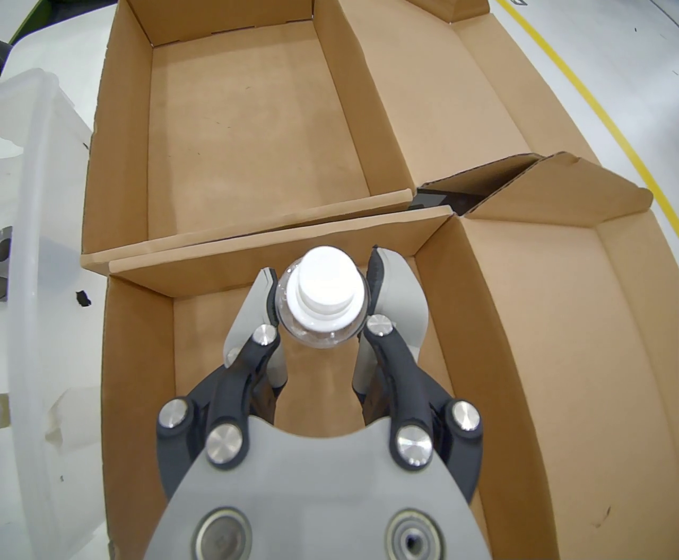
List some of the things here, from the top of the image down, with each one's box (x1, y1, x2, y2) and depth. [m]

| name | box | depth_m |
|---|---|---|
| brown cardboard box | [82, 0, 596, 274] | 0.259 |
| brown cardboard box | [102, 153, 679, 559] | 0.167 |

